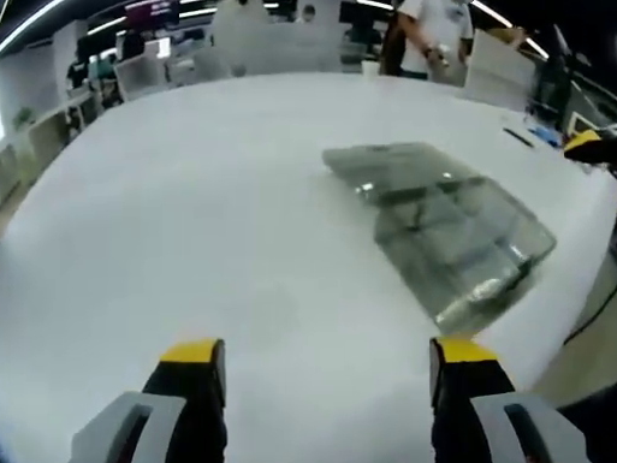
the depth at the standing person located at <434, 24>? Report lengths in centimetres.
101.0 centimetres

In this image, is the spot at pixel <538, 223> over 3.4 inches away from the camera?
Yes

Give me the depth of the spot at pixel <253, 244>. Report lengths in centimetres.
22.4 centimetres

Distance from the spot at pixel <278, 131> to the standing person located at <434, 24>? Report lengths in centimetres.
145.8 centimetres

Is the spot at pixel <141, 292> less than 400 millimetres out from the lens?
Yes

